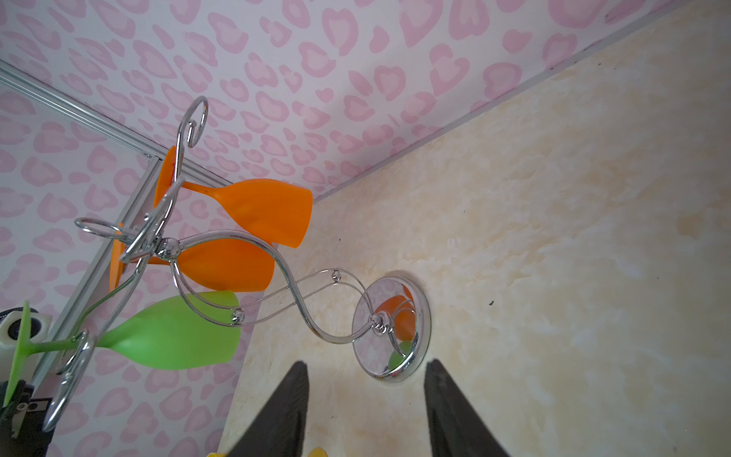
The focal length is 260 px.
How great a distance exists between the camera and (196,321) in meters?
0.268

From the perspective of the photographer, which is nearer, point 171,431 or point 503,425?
point 503,425

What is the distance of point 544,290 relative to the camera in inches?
10.86

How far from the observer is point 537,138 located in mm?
347

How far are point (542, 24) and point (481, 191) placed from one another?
22.4cm

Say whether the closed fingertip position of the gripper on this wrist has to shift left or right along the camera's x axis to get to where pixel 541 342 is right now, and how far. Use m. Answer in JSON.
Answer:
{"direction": "right", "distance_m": 0.183}

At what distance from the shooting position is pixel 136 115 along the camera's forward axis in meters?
0.651

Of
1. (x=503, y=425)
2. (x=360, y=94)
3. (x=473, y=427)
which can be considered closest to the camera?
(x=473, y=427)

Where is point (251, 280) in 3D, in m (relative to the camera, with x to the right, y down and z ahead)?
(-0.152, 0.064, 0.349)

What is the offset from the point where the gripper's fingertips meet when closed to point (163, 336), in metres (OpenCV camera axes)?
(-0.192, 0.046, 0.152)

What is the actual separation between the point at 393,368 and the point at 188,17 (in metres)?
0.619

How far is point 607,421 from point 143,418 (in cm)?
91.2

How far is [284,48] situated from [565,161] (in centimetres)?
46.1

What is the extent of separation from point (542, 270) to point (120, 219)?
2.970ft

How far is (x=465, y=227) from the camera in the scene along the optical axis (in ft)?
1.234

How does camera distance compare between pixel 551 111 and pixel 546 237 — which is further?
pixel 551 111

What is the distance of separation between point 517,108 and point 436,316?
12.48 inches

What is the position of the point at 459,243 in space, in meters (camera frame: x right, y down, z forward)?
(0.141, 0.018, 0.373)

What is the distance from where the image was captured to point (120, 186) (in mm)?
685

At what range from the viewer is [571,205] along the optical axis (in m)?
0.287

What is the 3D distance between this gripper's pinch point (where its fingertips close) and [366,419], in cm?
35.0

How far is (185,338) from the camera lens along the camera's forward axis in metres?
0.257

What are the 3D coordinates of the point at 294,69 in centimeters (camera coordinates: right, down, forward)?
(-12.8, -27.8, 47.3)

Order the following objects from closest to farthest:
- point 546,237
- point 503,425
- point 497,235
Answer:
point 503,425 → point 546,237 → point 497,235

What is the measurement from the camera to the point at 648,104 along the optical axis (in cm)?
27.2

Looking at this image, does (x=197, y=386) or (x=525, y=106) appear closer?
(x=525, y=106)

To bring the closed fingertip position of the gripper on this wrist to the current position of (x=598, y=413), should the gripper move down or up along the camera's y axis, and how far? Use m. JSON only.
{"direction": "down", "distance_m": 0.095}
